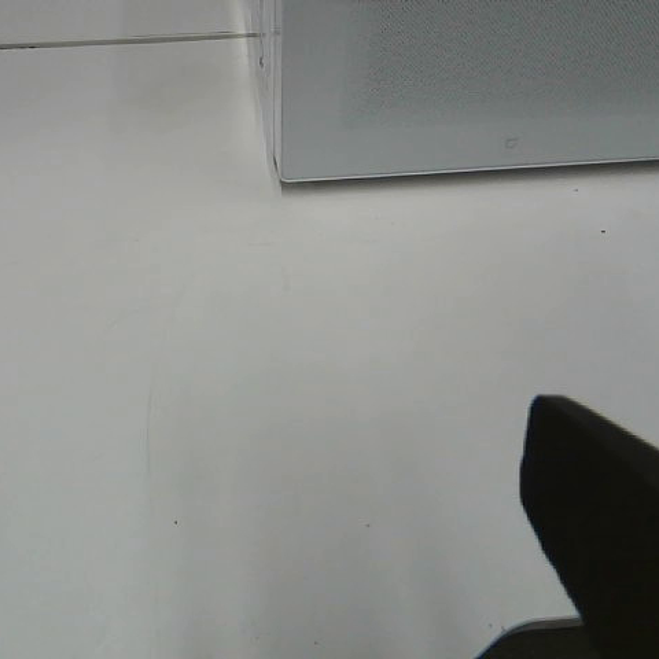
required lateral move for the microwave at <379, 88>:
right
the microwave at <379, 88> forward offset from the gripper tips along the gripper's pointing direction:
15.2 inches
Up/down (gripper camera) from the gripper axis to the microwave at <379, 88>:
up
